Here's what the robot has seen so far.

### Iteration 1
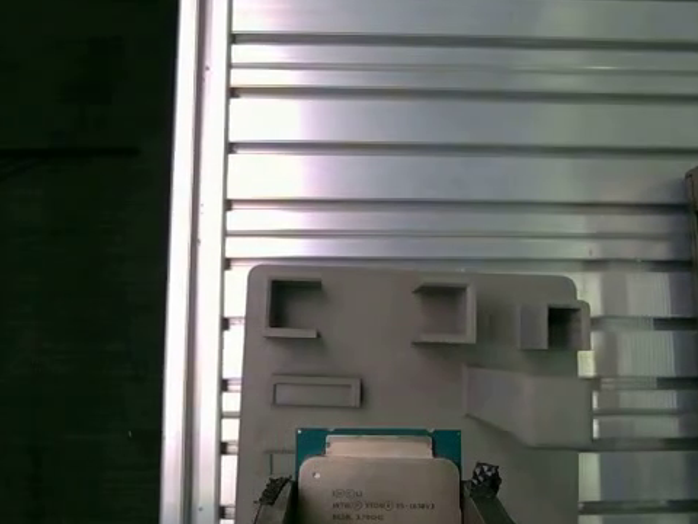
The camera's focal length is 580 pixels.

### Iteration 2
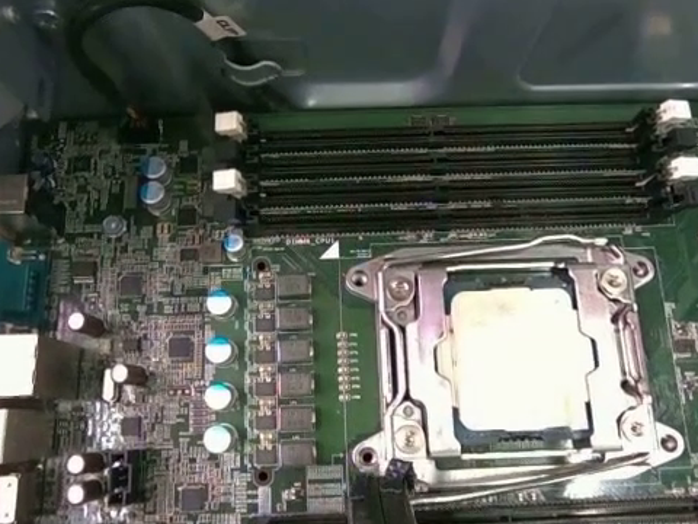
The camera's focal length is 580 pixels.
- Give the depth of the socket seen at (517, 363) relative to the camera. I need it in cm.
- It's about 17.8 centimeters away.
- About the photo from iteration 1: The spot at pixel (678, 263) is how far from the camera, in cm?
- 39.7 centimeters from the camera.
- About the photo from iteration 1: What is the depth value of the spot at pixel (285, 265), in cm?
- 37.6 centimeters or so.
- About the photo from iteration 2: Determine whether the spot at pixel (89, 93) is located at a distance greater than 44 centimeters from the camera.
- no
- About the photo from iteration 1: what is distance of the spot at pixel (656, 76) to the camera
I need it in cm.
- Somewhere near 41.3 centimeters.
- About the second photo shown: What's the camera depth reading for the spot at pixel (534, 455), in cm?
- The depth is 17.2 centimeters.
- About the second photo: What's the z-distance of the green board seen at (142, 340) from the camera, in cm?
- 18.5 centimeters or so.
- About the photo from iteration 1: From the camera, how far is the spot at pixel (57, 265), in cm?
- The camera is 120.4 centimeters from the spot at pixel (57, 265).
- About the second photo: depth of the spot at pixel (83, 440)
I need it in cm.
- Around 17.6 centimeters.
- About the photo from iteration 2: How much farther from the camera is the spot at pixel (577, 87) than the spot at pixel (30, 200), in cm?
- Roughly 3.2 centimeters farther from the camera.
